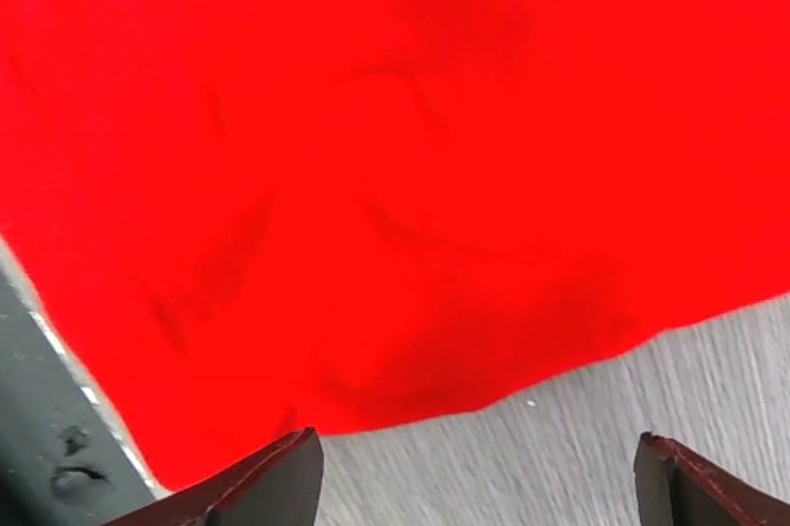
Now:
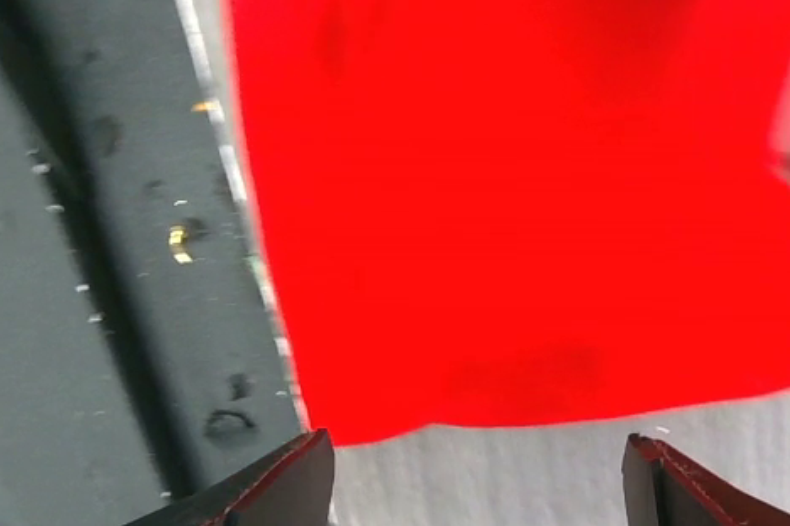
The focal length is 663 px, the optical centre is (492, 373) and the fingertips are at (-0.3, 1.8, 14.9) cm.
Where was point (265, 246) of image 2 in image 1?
[35, 293]
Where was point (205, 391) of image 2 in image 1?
[40, 451]
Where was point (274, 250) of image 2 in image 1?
[45, 296]
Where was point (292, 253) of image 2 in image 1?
[72, 294]
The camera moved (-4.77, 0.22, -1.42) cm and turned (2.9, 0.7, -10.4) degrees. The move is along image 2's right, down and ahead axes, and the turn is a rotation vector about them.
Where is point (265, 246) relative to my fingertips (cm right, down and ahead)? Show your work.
In image 1: (35, 293)
Lens distortion: small
Corrected for the turn = (35, 293) rotated by (-2.9, -0.7, 10.4) degrees = (46, 244)
Parallax in x = 46 - 265 = -219 px
Pixels from centre = 46 - 492 = -446 px
Depth = (focal length * move right - pixels from centre * move ahead) / parallax = (663 * (-4.77) - (-446) * (-1.42)) / (-219) = (-3162.51 - 633.32) / (-219) = -3795.83 / (-219) = 17.3 cm
Right of the camera = (x - centre x) * depth / focal length = (265 - 492) * 17.3 / 663 = -5.9 cm
Down from the camera = (y - centre y) * depth / focal length = (246 - 373) * 17.3 / 663 = -3.3 cm
From the fingertips = (right, down, depth) - fingertips = (-5.9, -3.3, 17.3) - (-0.3, 1.8, 14.9) = (-5.6, -5.1, 2.4) cm
Between the fingers? no
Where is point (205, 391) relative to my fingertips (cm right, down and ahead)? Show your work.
In image 1: (40, 451)
Lens distortion: small
Corrected for the turn = (40, 451) rotated by (-2.9, -0.7, 10.4) degrees = (16, 401)
Parallax in x = 16 - 205 = -189 px
Pixels from centre = 16 - 492 = -476 px
Depth = (focal length * move right - pixels from centre * move ahead) / parallax = (663 * (-4.77) - (-476) * (-1.42)) / (-189) = (-3162.51 - 675.92) / (-189) = -3838.43 / (-189) = 20.3 cm
Right of the camera = (x - centre x) * depth / focal length = (205 - 492) * 20.3 / 663 = -8.8 cm
Down from the camera = (y - centre y) * depth / focal length = (391 - 373) * 20.3 / 663 = 0.6 cm
From the fingertips = (right, down, depth) - fingertips = (-8.8, 0.6, 20.3) - (-0.3, 1.8, 14.9) = (-8.5, -1.2, 5.4) cm
Between the fingers? no
